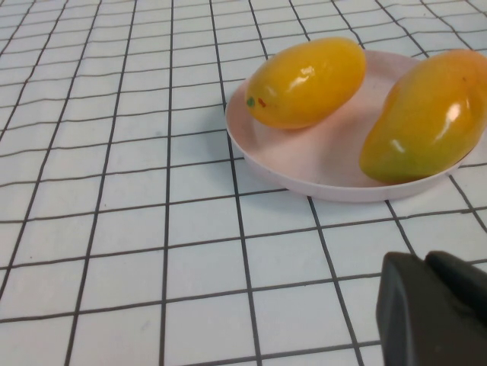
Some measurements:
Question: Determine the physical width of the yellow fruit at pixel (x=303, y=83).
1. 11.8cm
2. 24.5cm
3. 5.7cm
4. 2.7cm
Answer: 3. 5.7cm

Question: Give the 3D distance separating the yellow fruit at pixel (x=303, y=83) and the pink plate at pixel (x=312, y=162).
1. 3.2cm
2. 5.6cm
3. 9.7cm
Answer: 2. 5.6cm

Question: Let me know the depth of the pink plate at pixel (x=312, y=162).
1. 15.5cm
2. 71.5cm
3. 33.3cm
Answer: 3. 33.3cm

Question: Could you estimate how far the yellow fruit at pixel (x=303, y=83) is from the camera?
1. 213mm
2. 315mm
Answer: 2. 315mm

